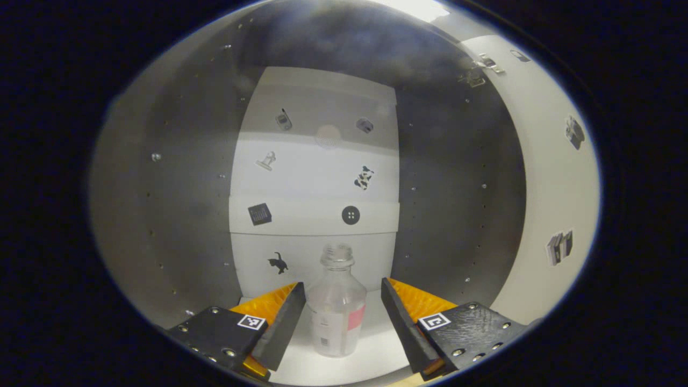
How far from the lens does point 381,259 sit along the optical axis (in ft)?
1.22

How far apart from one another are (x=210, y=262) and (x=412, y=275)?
37.8cm

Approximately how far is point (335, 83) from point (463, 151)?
0.36 m

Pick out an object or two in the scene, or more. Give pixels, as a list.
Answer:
- clear capless bottle (336,306)
- white cabinet floor (371,357)
- cabinet door (553,188)

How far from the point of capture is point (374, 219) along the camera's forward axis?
0.36 meters

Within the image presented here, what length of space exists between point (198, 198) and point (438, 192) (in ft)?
1.24

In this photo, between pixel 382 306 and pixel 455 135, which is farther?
pixel 382 306

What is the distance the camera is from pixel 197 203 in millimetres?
159

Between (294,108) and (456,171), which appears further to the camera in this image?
(294,108)

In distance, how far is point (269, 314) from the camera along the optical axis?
8.3 centimetres

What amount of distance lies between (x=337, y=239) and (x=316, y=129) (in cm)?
26.7

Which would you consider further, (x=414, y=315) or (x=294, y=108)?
(x=294, y=108)

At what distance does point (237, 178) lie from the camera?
284mm

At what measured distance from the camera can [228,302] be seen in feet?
0.64

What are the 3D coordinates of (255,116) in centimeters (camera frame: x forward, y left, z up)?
(30.0, 18.9, 19.7)

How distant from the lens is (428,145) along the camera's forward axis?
30.2cm

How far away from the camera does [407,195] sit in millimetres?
365

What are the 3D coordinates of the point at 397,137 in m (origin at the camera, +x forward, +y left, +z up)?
(0.404, -0.143, 0.173)
